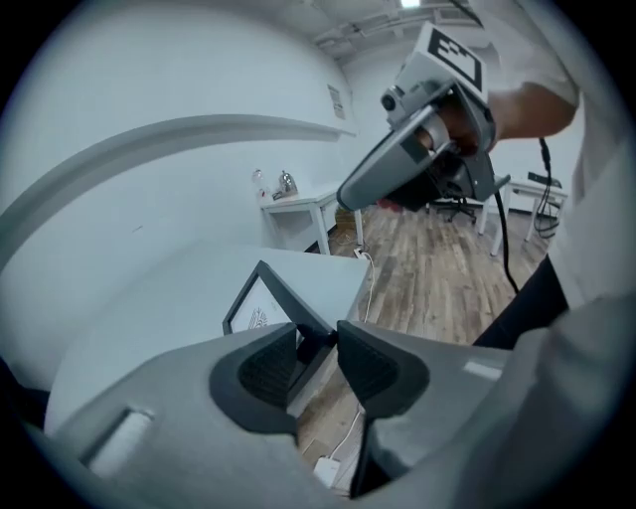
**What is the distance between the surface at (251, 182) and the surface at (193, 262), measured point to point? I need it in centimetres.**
86.8 cm

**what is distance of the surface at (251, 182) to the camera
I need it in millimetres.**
1078 mm

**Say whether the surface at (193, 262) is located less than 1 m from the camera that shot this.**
Yes

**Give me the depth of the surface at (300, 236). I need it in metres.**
1.624 m

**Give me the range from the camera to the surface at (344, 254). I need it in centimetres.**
166.5 cm

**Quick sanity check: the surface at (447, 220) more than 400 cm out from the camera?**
No

